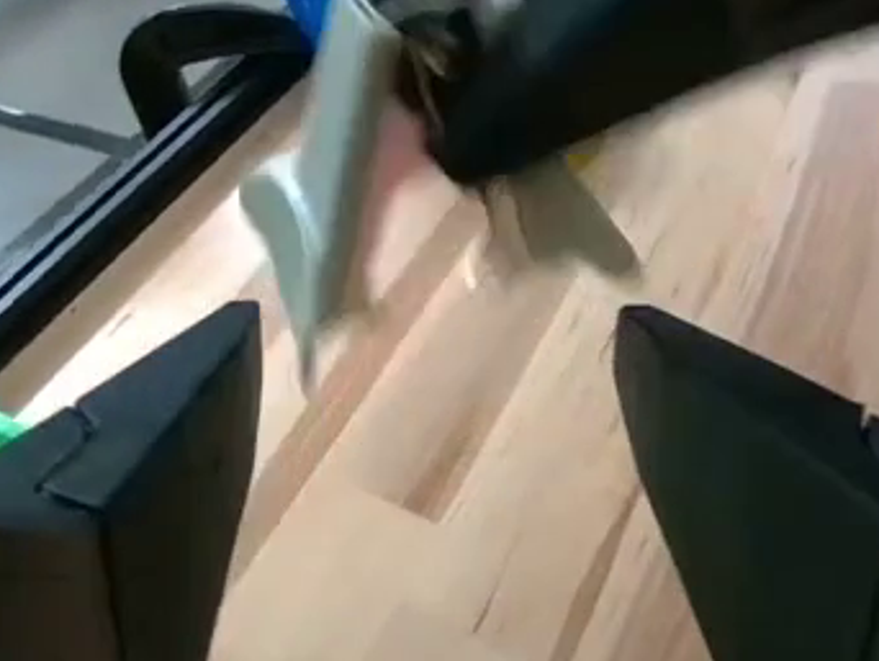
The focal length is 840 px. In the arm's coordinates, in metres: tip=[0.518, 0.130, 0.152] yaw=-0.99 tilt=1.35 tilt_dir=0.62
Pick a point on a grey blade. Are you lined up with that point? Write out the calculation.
Grey blade: pixel (309, 232)
Spot straight below the gripper: (445, 358)
Offset right in the picture ≈ -0.014 m
Offset up in the picture ≈ 0.002 m
Picture right, in the arm's axes = (cos(yaw), sin(yaw)) = (cos(-0.99), sin(-0.99)) = (0.549, -0.836)
Picture up, in the arm's axes = (-sin(yaw), cos(yaw)) = (0.836, 0.549)
Move = offset right × picture right + offset up × picture up = -0.014 × (0.549, -0.836) + 0.002 × (0.836, 0.549) = (-0.006, 0.013) m
New position = tip + move = (0.518, 0.130) + (-0.006, 0.013) = (0.512, 0.143) m
Distance to move = √((-0.006)² + 0.013²) = 0.014 m
Lined up (within 0.02 m)? 0.014 < 0.02, so yes
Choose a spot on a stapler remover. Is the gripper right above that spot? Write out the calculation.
Stapler remover: pixel (322, 183)
Spot straight below the gripper: (445, 358)
Offset right in the picture ≈ -0.011 m
Offset up in the picture ≈ 0.004 m
Picture right, in the arm's axes = (cos(yaw), sin(yaw)) = (cos(-0.99), sin(-0.99)) = (0.549, -0.836)
Picture up, in the arm's axes = (-sin(yaw), cos(yaw)) = (0.836, 0.549)
Move = offset right × picture right + offset up × picture up = -0.011 × (0.549, -0.836) + 0.004 × (0.836, 0.549) = (-0.003, 0.011) m
New position = tip + move = (0.518, 0.130) + (-0.003, 0.011) = (0.515, 0.141) m
Distance to move = √((-0.003)² + 0.011²) = 0.011 m
Lined up (within 0.02 m)? 0.011 < 0.02, so yes
